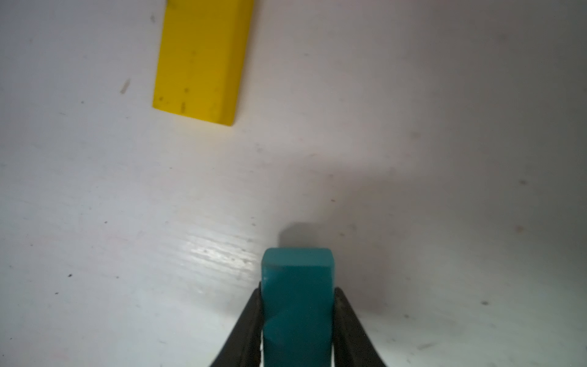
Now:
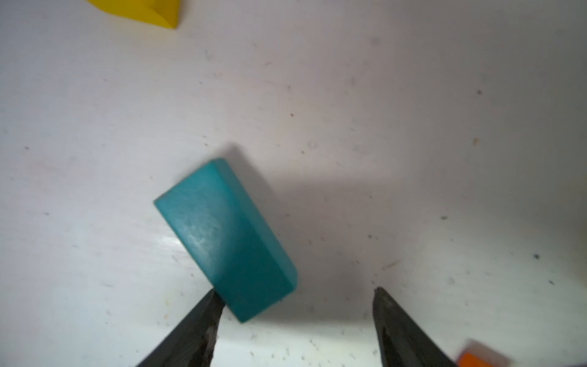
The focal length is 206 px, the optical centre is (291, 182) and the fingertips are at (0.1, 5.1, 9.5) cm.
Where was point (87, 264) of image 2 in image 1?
[147, 322]
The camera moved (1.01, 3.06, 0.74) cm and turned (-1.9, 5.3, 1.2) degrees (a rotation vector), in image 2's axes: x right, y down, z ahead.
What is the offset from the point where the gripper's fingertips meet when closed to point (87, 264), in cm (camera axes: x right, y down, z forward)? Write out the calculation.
Same point in image 1: (147, 322)
Lens distortion: small
With the camera's turn undone = (147, 322) rotated by (1.9, -5.3, -1.2) degrees = (124, 325)
Parallax in y = 325 - 264 = 61 px
Pixels from centre = 325 - 182 = 143 px
Depth = (focal length * move down - pixels from centre * move ahead) / parallax = (206 * 3.06 - 143 * 0.74) / 61 = (630.36 - 105.82) / 61 = 524.54 / 61 = 8.6 cm
Right of the camera: about -8.6 cm
Down from the camera: about 3.2 cm
From the fingertips = (right, down, depth) - fingertips = (-8.6, 3.2, 8.6) - (0.1, 5.1, 9.5) = (-8.7, -1.9, -0.9) cm
Between the fingers? no
